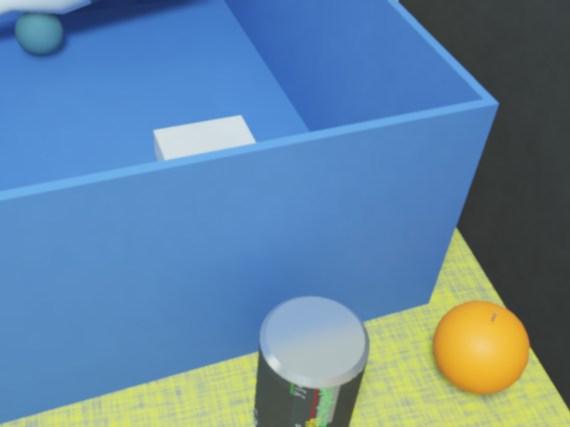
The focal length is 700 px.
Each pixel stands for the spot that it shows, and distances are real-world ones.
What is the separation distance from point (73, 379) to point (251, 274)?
15.5cm

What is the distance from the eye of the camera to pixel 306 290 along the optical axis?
55.3 cm

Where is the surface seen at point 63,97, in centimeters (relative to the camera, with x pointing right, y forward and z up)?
(-25.8, 81.4, 13.5)

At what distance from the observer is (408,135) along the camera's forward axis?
18.61 inches

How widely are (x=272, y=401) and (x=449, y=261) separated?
27.1 cm

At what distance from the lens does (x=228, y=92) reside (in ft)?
2.773

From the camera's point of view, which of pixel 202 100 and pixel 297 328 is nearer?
pixel 297 328

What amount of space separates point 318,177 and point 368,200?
5.4 cm

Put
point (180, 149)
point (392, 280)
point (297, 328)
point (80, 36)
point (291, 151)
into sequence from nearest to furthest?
point (291, 151) < point (297, 328) < point (392, 280) < point (180, 149) < point (80, 36)

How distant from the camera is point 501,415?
563 mm

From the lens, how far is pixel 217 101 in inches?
32.66

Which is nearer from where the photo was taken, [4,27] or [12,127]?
[12,127]

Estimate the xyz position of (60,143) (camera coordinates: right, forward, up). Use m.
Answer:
(-0.243, 0.755, 0.075)

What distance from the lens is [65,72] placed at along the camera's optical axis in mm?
850

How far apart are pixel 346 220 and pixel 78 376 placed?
0.752 feet

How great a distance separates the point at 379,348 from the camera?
0.600 meters

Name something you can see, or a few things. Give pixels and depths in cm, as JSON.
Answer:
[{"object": "can", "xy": [309, 364], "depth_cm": 45.3}, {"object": "ball", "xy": [39, 33], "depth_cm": 83.2}]

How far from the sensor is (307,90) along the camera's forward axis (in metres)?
0.781
